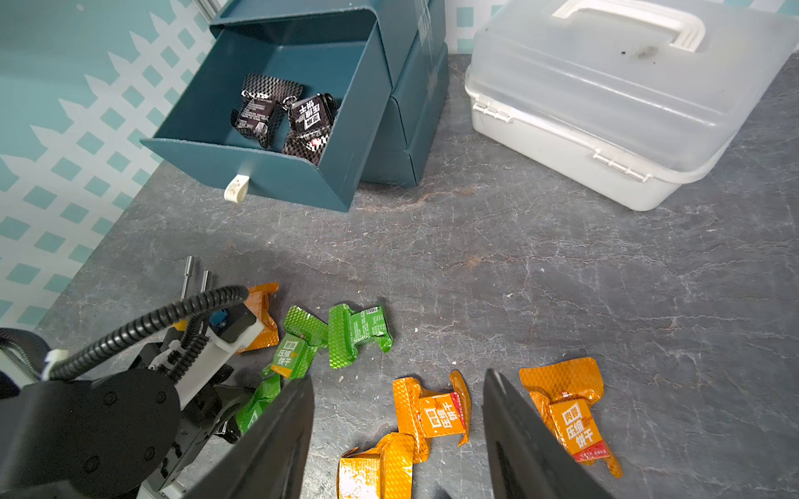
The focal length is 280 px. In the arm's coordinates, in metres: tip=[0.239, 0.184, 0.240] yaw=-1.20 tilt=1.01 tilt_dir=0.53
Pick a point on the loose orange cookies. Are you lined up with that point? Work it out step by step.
Loose orange cookies: pixel (432, 414)
Where the gripper would land, going straight down: (445, 411)
Offset right in the image ≈ -0.013 m
Offset up in the image ≈ -0.003 m
Image right, in the arm's axes = (cos(yaw), sin(yaw)) = (cos(-1.20), sin(-1.20)) = (0.362, -0.932)
Image up, in the arm's axes = (-sin(yaw), cos(yaw)) = (0.932, 0.362)
Move = offset right × image right + offset up × image up = -0.013 × (0.362, -0.932) + (-0.003) × (0.932, 0.362) = (-0.008, 0.011) m
Goal = tip + move = (0.239, 0.184) + (-0.008, 0.011) = (0.231, 0.195) m
Length of the move = √((-0.008)² + 0.011²) = 0.014 m
Lined up (within 0.02 m)? 0.014 < 0.02, so yes
